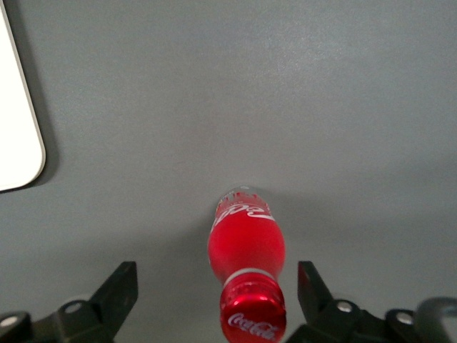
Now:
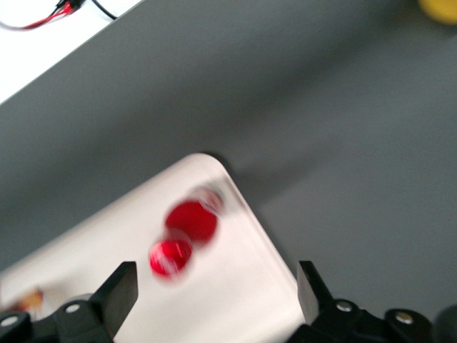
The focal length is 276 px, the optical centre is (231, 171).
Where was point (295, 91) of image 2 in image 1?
out of view
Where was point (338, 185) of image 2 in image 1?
[134, 29]
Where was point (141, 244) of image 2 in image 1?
out of view
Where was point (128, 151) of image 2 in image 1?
out of view
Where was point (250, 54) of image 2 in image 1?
out of view
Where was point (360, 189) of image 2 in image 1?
[160, 45]
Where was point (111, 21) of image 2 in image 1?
out of view
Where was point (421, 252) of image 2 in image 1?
[212, 156]
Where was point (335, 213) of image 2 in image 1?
[119, 64]
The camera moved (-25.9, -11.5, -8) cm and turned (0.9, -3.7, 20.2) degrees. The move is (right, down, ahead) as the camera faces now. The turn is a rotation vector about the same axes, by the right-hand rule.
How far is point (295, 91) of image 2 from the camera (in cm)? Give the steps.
Same point in image 1: out of view, so can't triangulate
Depth ≈ 34.8 cm
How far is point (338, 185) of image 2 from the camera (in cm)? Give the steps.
Same point in image 1: (134, 29)
Lens distortion: small
Corrected for the turn = (134, 29) rotated by (-0.9, 3.7, -20.2) degrees = (113, 76)
Disparity in x = 113 - 338 = -225 px
Pixels from centre = 113 - 231 = -118 px
Depth = (focal length * move right - pixels from centre * move ahead) / disparity = (276 * (-25.9) - (-118) * (-8)) / (-225) = (-7148.4 - 944) / (-225) = -8092.4 / (-225) = 36.0 cm
